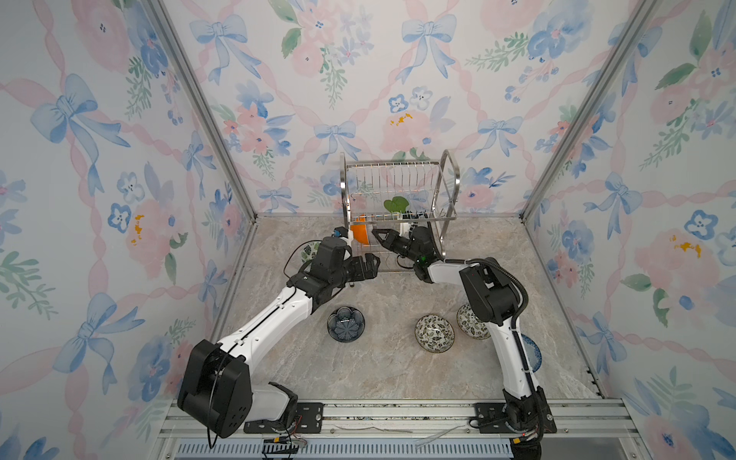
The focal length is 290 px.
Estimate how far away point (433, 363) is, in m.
0.850
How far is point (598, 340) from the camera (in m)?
0.866
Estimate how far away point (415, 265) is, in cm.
87.8
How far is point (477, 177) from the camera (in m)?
1.129
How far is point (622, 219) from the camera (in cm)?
78.8
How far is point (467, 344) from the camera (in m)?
0.884
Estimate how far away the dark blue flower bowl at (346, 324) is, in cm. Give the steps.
Endpoints: (327, 324), (364, 324)
True size: about 11.4 cm
Size in pixels = 364 - 327 = 37 px
Depth = focal length * true size / size in pixels = 290 * 11.4 / 37 = 89.4 cm
